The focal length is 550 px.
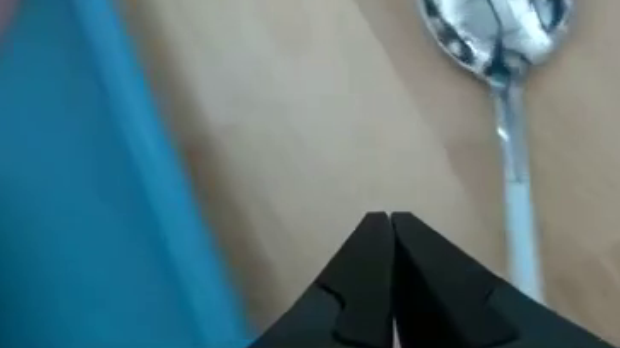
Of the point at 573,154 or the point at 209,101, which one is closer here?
the point at 573,154

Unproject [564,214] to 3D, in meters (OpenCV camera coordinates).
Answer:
(0.061, 0.010, 0.131)

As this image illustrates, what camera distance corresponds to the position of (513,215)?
0.439ft

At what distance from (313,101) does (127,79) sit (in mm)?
51

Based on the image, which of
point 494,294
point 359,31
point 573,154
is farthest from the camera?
point 359,31

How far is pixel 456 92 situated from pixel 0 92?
14.3 cm

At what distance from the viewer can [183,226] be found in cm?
13.9

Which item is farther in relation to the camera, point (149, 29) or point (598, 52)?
point (149, 29)

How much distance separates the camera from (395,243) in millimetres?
91

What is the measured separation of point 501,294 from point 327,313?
0.023 m

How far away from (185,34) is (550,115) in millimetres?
107

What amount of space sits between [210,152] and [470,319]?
0.106 metres

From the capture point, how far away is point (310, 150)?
0.494ft

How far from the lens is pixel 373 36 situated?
0.498 ft

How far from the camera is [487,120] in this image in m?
0.140

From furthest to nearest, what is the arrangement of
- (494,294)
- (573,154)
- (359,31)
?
(359,31)
(573,154)
(494,294)

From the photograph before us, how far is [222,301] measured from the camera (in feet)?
0.437

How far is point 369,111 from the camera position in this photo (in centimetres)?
14.8

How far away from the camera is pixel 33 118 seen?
0.174 metres

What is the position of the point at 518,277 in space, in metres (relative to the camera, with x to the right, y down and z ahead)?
(0.049, 0.024, 0.131)

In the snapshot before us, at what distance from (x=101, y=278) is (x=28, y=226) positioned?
0.030 m

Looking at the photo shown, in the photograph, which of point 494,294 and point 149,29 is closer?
point 494,294

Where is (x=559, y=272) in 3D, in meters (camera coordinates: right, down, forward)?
(0.059, 0.023, 0.129)
